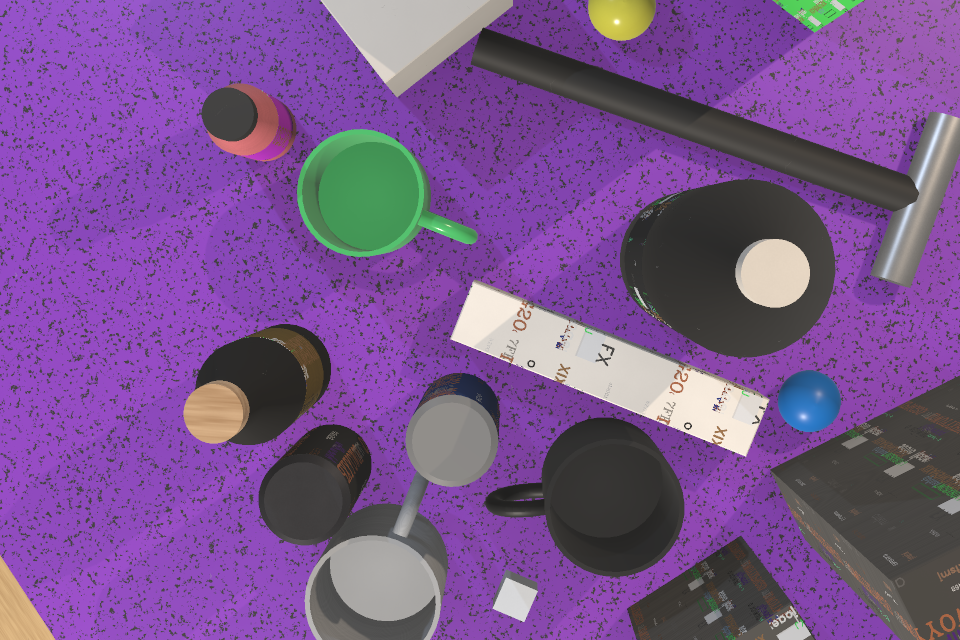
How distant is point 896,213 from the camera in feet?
2.974

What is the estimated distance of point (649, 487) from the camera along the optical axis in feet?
3.068

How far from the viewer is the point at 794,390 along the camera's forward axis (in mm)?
900

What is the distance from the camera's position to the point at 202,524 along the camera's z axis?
94.7 cm

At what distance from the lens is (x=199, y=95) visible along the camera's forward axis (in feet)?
3.049

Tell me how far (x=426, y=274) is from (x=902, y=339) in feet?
1.035

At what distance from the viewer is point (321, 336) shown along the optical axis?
0.938 meters

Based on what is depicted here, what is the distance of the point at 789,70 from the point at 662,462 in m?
0.276

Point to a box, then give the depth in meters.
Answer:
(610, 367), 0.890 meters

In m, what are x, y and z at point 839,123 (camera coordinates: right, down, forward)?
(0.234, -0.128, 0.922)

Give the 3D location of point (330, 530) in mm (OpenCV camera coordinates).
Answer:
(-86, 120, 810)

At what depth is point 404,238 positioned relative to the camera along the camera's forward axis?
85.5 centimetres

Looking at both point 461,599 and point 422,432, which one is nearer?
point 422,432

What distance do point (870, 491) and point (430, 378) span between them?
299mm

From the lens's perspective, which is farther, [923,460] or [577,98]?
[577,98]

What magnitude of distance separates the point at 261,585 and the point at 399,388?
16.2 centimetres

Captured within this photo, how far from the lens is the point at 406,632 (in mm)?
905

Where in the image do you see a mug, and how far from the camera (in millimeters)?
(602, 498), 936 millimeters
